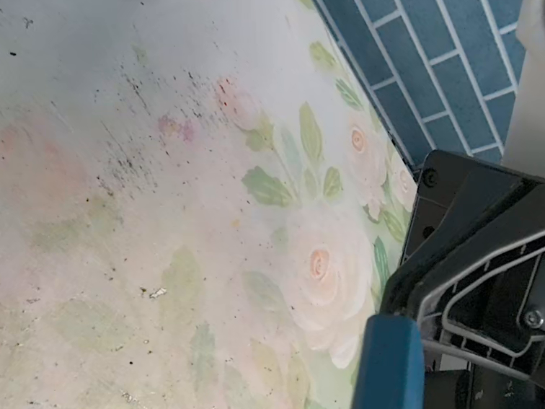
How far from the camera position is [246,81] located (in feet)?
1.321

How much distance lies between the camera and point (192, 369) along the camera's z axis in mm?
305

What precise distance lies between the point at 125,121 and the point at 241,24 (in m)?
0.144

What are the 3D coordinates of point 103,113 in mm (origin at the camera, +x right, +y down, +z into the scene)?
(-93, -45, 309)

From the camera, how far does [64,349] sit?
0.848 feet

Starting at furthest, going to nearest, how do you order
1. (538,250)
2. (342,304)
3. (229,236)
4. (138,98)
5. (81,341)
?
(342,304)
(229,236)
(138,98)
(81,341)
(538,250)

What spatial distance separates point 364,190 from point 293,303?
0.161 meters

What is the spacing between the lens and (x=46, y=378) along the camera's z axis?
0.249 meters

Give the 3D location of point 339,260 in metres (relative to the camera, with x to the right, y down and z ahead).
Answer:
(0.062, 0.050, 0.438)

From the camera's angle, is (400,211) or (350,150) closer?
(350,150)

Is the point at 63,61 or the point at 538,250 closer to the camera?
the point at 538,250

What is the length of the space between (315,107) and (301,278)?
15.5cm

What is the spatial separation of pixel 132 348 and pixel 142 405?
3.0cm

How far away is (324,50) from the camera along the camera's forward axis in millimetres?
495

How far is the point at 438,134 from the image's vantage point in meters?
0.622

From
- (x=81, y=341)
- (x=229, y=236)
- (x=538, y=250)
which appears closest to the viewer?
(x=538, y=250)

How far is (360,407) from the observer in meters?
0.091

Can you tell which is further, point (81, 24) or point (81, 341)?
point (81, 24)

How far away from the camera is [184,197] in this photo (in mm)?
334

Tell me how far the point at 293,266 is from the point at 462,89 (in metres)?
0.324

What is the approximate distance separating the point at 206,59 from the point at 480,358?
0.298 m

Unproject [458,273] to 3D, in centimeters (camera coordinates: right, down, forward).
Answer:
(5.6, 2.0, 13.7)

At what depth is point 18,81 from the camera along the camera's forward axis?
28.0 centimetres
